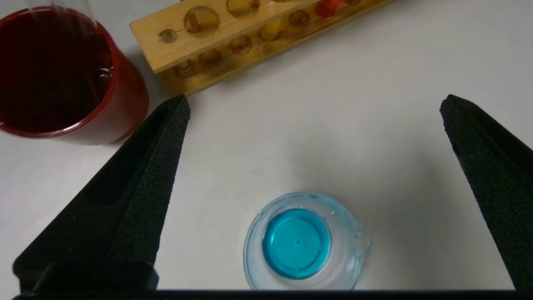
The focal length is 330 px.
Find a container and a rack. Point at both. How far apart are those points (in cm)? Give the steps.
Container: pixel (345, 239), depth ≈ 28.0 cm
Rack: pixel (224, 24), depth ≈ 21.3 cm
Difference across the image ≈ 19.0 cm
Depth difference = 28.0 − 21.3 = 6.7 cm
Straight-line distance = √(difference across the image² + depth difference²) = √(19.0² + 6.7²) = 20.1 cm
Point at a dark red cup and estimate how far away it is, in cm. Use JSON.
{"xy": [121, 98], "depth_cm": 21.0}
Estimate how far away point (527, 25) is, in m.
0.351
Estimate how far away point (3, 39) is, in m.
0.198
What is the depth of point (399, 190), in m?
0.297
